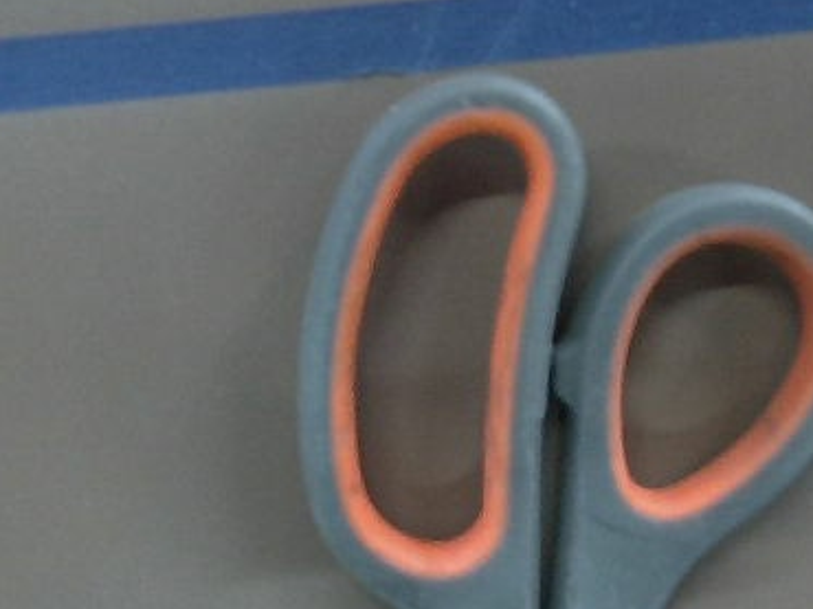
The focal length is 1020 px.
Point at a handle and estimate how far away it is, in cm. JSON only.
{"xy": [462, 590], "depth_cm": 14.2}
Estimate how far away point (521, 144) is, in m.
0.140
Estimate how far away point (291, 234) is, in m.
0.147
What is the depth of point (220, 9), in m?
0.143
